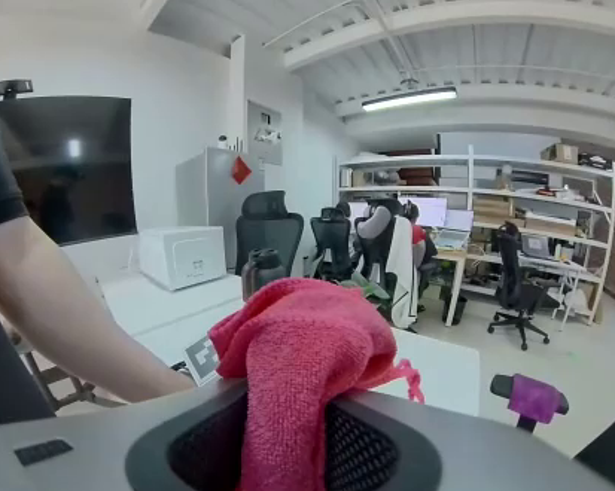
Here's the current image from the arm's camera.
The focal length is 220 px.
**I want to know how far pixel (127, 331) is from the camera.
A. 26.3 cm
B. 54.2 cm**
B

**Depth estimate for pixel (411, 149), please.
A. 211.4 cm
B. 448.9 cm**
B

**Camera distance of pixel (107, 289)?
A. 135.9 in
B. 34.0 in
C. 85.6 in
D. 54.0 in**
B

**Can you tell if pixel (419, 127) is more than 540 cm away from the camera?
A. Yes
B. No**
B

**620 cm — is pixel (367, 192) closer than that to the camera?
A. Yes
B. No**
A

